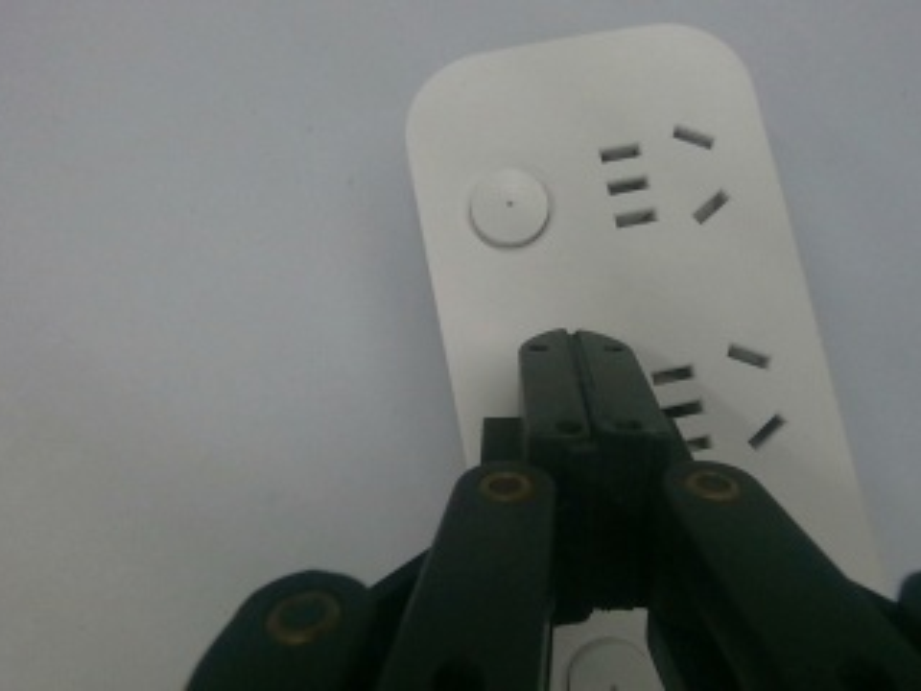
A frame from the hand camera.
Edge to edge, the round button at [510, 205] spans 1.4cm.
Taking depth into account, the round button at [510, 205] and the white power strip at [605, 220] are 1.7cm apart.
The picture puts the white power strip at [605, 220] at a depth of 11.2cm.
